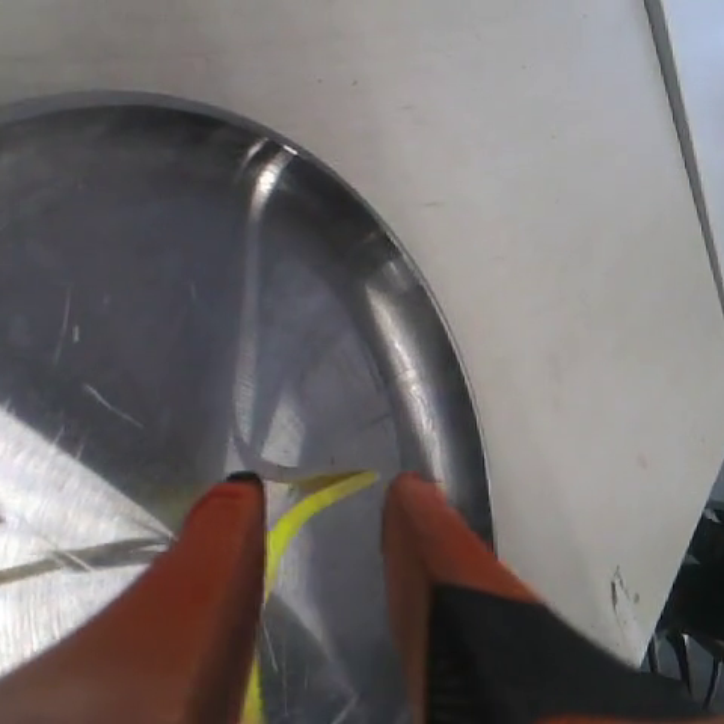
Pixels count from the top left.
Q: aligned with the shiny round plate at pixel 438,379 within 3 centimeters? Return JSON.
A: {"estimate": false}
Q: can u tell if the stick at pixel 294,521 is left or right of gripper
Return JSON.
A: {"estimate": "left"}
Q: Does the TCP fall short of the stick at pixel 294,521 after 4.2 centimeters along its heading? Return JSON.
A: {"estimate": true}
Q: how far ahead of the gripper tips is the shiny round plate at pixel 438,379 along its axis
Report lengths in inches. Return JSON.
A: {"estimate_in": 6.3}
